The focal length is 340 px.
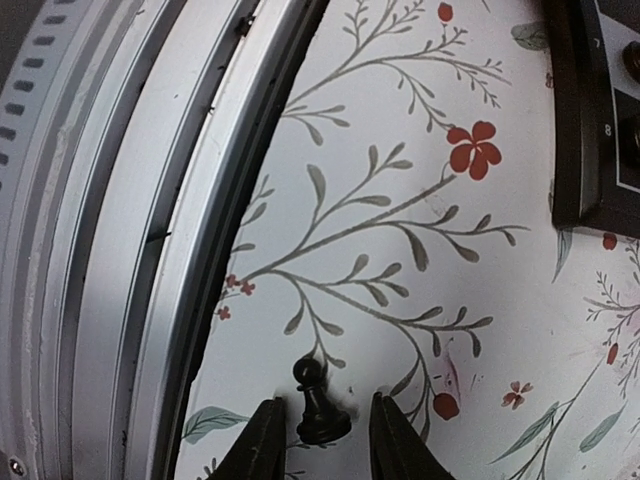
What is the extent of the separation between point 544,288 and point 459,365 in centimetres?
3.7

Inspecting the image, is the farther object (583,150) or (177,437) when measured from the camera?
(177,437)

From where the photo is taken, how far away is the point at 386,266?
94 mm

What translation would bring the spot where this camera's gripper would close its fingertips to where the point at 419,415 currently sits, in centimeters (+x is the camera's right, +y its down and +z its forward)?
(2.9, 0.3, 0.0)

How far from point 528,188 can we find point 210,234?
3.84 inches

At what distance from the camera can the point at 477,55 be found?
92mm

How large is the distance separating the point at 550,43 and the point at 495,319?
0.323ft

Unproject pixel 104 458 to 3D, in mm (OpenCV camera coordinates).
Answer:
(-88, 90, 99)

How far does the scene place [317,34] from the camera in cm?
9.4

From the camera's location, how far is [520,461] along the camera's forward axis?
9.2 centimetres

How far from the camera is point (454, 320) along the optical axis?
0.305 ft

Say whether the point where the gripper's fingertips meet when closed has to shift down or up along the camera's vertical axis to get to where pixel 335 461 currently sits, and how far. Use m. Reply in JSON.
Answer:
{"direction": "down", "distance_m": 0.021}

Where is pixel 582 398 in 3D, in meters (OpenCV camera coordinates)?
(0.096, 0.059, 0.091)

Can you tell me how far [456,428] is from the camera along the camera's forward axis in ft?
0.305

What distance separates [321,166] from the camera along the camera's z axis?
95 millimetres

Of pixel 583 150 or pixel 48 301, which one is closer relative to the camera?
pixel 583 150

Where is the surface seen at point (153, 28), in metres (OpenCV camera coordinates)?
(-0.060, -0.075, 0.096)

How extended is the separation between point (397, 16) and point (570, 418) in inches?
6.08

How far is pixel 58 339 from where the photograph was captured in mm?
99

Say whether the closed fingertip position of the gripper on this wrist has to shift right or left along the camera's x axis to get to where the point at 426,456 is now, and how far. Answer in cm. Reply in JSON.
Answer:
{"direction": "right", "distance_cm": 2.1}

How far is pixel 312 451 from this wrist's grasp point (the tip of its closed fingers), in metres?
0.017

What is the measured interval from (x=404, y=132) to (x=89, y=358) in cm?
13.1

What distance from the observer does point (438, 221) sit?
0.093 metres

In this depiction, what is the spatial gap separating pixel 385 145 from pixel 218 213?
5.2cm
